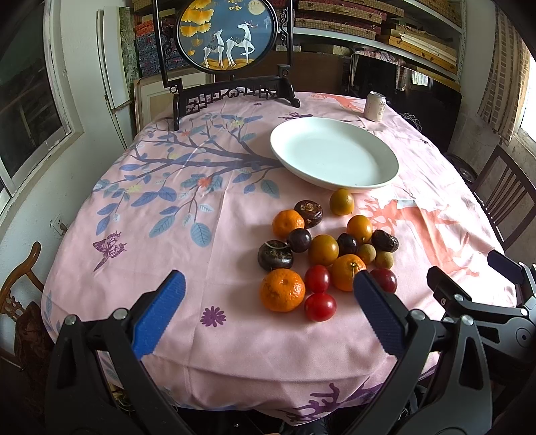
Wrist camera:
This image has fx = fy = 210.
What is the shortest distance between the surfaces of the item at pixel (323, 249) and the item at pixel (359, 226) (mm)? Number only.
32

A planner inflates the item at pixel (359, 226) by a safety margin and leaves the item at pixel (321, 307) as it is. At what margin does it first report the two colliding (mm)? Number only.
84

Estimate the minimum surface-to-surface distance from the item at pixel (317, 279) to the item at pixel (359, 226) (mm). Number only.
62

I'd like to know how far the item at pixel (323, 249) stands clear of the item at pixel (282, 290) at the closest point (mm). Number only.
33

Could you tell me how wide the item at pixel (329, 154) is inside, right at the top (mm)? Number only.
248

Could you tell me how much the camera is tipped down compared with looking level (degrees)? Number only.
49

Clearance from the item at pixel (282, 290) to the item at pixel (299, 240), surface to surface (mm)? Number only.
27

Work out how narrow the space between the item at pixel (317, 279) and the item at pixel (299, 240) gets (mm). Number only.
20

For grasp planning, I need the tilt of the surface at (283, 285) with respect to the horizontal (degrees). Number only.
3

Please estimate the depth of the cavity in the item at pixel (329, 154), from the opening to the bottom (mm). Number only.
30

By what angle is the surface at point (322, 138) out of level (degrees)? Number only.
6

